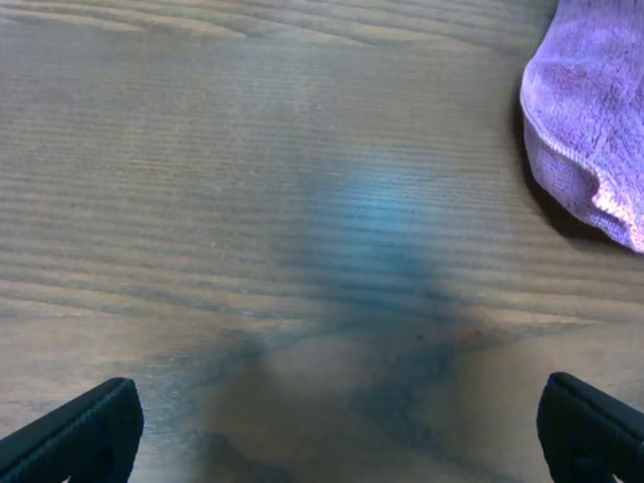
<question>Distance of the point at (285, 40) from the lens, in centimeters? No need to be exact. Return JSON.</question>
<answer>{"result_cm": 27}</answer>
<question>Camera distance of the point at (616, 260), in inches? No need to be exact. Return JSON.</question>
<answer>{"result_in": 8}</answer>
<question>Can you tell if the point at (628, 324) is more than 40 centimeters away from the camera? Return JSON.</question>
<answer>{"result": false}</answer>
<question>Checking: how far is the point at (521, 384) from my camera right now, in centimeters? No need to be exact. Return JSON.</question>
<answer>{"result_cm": 18}</answer>
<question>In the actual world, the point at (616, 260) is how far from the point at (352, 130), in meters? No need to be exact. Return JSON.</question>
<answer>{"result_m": 0.15}</answer>
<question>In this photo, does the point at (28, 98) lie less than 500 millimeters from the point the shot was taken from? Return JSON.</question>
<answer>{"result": true}</answer>
